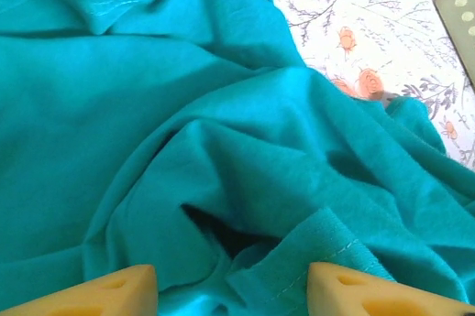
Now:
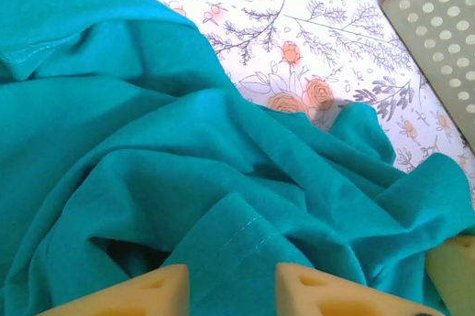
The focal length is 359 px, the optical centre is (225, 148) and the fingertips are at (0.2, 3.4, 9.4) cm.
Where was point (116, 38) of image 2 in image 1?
[190, 2]
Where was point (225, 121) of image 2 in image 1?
[308, 103]
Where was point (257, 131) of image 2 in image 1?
[342, 119]
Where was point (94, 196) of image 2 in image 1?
[178, 163]
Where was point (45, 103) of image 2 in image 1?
[121, 60]
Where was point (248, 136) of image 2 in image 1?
[331, 122]
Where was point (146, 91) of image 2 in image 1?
[221, 60]
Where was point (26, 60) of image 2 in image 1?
[107, 14]
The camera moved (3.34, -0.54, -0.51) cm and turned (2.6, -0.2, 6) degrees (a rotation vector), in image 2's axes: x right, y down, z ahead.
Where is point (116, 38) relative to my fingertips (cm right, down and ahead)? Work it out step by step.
Match in image 1: (190, 2)
Lens distortion: small
Corrected for the turn = (190, 2) rotated by (-2.6, 0.2, -6) degrees = (178, 25)
Shift in x = 178 - 116 = 62 px
Pixels from centre = 178 - 225 = -47 px
Depth = (focal length × move right - pixels from centre × move ahead) / shift = (359 × 3.34 - (-47) × (-0.51)) / 62 = (1199.06 - 23.97) / 62 = 1175.09 / 62 = 19.0 cm
Right of the camera = (x - centre x) × depth / focal length = (116 - 225) × 19.0 / 359 = -5.8 cm
Down from the camera = (y - centre y) × depth / focal length = (38 - 148) × 19.0 / 359 = -5.8 cm
Offset = (right, down, depth) - fingertips = (-5.8, -5.8, 19.0) - (0.2, 3.4, 9.4) = (-6.0, -9.2, 9.6) cm
Is that point where the fingertips would close? no
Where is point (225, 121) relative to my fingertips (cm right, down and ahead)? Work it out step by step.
Match in image 1: (308, 103)
Lens distortion: small
Corrected for the turn = (308, 103) rotated by (-2.6, 0.2, -6) degrees = (305, 111)
Shift in x = 305 - 225 = 80 px
Pixels from centre = 305 - 225 = 80 px
Depth = (focal length × move right - pixels from centre × move ahead) / shift = (359 × 3.34 - 80 × (-0.51)) / 80 = (1199.06 - (-40.8)) / 80 = 1239.86 / 80 = 15.5 cm
Right of the camera = (x - centre x) × depth / focal length = (225 - 225) × 15.5 / 359 = 0.0 cm
Down from the camera = (y - centre y) × depth / focal length = (121 - 148) × 15.5 / 359 = -1.2 cm
Offset = (right, down, depth) - fingertips = (0.0, -1.2, 15.5) - (0.2, 3.4, 9.4) = (-0.2, -4.6, 6.1) cm
Is that point where the fingertips would close? no
